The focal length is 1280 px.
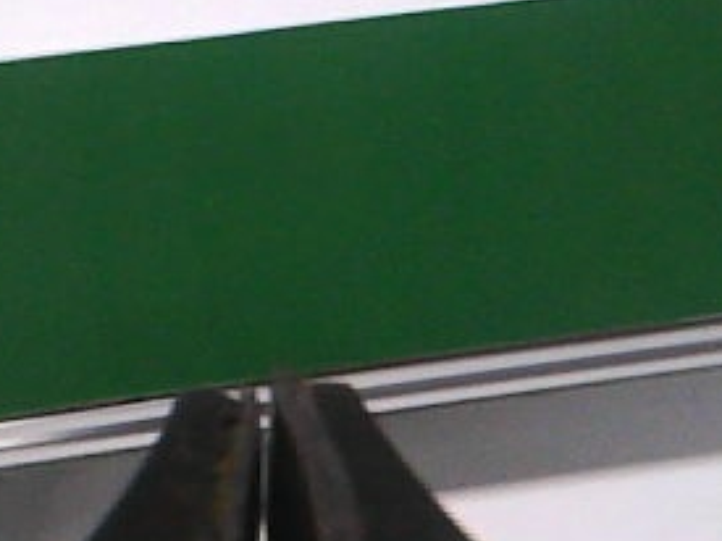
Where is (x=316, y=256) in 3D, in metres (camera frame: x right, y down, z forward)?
(-0.013, -0.004, 0.385)

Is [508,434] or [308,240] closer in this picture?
[308,240]

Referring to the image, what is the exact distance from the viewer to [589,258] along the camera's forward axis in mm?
388

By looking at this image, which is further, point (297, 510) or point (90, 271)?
point (90, 271)

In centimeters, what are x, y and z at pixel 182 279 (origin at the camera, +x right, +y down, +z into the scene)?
(-5.3, 0.3, 37.7)

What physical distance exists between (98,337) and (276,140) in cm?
9.4

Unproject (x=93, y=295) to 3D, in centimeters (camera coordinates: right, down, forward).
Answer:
(-7.8, 0.7, 37.2)

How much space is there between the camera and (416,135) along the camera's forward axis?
1.373 feet

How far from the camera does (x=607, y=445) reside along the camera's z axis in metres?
0.431

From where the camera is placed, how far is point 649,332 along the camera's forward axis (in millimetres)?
373

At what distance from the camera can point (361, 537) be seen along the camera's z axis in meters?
0.091

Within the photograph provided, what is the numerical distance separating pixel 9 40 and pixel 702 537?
1.126 ft

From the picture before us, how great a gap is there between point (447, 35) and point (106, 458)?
0.186 meters

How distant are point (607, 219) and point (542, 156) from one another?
0.031 metres

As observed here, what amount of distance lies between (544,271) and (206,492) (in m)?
0.293

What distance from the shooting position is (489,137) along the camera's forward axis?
41.9 cm

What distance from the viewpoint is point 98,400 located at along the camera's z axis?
1.146 feet

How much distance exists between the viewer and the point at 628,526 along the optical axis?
1.353 ft

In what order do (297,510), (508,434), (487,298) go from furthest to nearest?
(508,434)
(487,298)
(297,510)

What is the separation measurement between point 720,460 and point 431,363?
0.120 meters

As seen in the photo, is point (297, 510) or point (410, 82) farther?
point (410, 82)

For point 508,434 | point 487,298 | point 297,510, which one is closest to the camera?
point 297,510

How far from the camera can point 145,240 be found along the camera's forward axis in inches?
15.21
